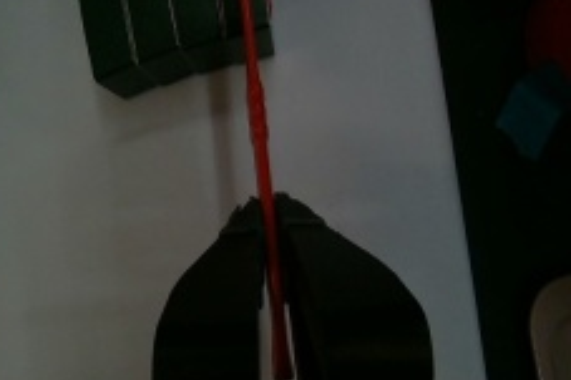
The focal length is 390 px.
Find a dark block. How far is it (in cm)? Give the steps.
Location: (159, 51)
Opposite edges: (131, 27), (173, 16)
Size in the image = √((173 - 131)² + (27 - 16)²) = 43 px
True size ≈ 2.0 cm
Distance from the camera = focal length × true size / size in the image = 390 × 2.0 / 43 = 18.1 cm
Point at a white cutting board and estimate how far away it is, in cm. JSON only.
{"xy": [86, 207], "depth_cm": 21.9}
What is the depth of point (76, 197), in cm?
22.0
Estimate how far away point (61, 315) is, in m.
0.217
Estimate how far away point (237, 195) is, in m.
0.210
